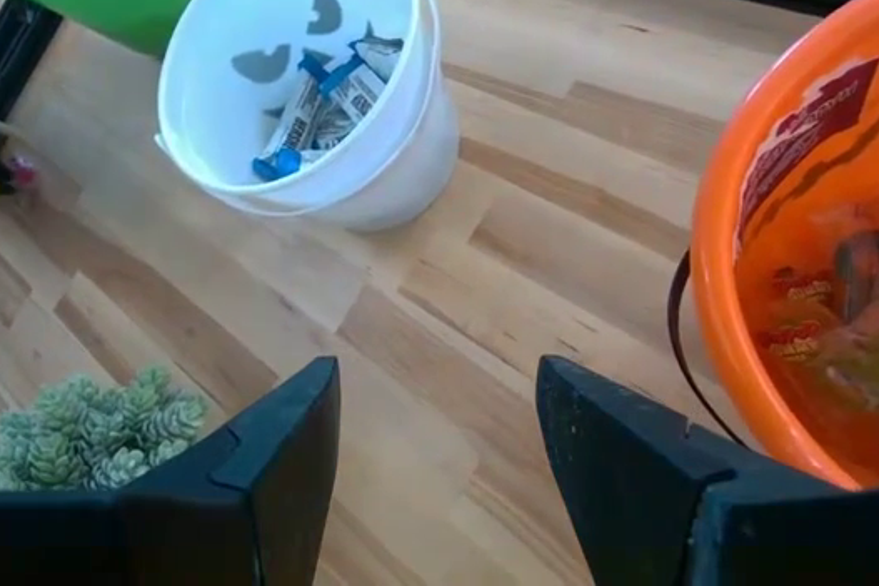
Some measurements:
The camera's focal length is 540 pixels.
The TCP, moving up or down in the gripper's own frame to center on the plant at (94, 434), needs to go 0.101 m down.
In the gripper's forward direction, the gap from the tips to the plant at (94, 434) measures 0.119 m.
